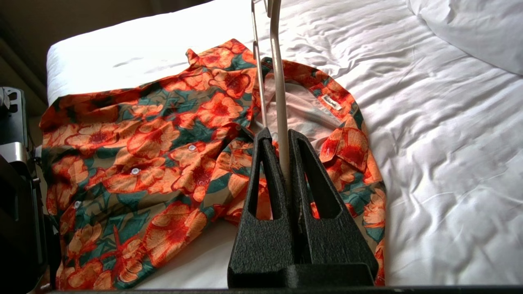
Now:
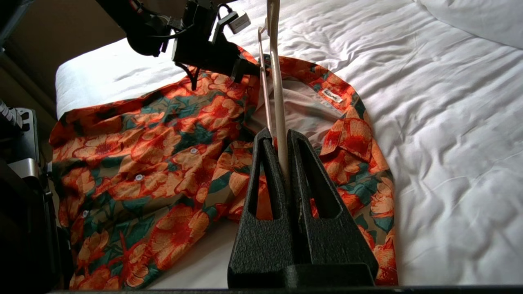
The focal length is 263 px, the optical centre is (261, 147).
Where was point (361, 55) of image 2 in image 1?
[361, 64]
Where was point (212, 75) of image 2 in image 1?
[213, 71]
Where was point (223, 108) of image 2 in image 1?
[223, 105]
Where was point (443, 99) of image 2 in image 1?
[436, 115]
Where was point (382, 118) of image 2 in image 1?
[378, 129]
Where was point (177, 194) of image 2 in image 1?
[174, 192]
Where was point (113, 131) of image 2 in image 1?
[109, 121]
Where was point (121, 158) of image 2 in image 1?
[117, 149]
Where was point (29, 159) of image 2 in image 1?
[17, 143]
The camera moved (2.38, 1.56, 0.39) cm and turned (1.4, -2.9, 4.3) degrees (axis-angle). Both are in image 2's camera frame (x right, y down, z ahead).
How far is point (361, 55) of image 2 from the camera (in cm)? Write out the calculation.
Same point in image 1: (361, 64)
Lens distortion: small
Corrected for the turn = (361, 64) rotated by (-1.4, 2.9, -4.3) degrees = (369, 62)
Shift in x = 369 - 361 = 8 px, too small to triangulate
Depth ≈ 67.7 cm
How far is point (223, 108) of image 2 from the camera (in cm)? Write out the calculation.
Same point in image 1: (223, 105)
Lens distortion: small
Corrected for the turn = (223, 105) rotated by (-1.4, 2.9, -4.3) degrees = (234, 114)
Shift in x = 234 - 223 = 11 px
Pixels from centre = 234 - 261 = -27 px
Depth = (focal length × move right - pixels from centre × move ahead) / shift = (263 × 2.38 - (-27) × 0.39) / 11 = (625.94 - (-10.53)) / 11 = 636.47 / 11 = 57.9 cm
